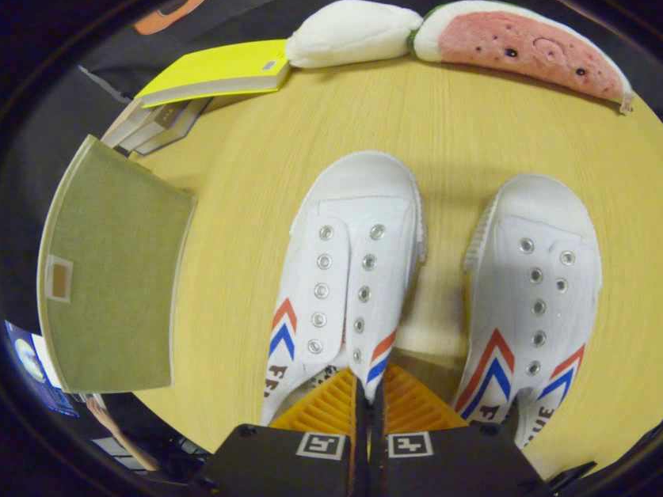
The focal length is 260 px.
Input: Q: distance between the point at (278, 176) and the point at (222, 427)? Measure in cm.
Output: 31 cm
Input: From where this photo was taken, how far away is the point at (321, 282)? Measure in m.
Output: 0.14 m
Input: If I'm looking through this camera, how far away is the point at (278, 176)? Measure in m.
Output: 0.24 m
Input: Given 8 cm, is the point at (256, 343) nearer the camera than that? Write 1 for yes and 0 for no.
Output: 0
